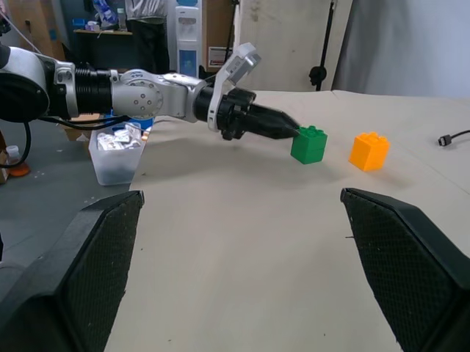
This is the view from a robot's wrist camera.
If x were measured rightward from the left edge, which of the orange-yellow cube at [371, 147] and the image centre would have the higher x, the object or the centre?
the object
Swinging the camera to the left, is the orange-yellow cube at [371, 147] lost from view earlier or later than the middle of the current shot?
earlier
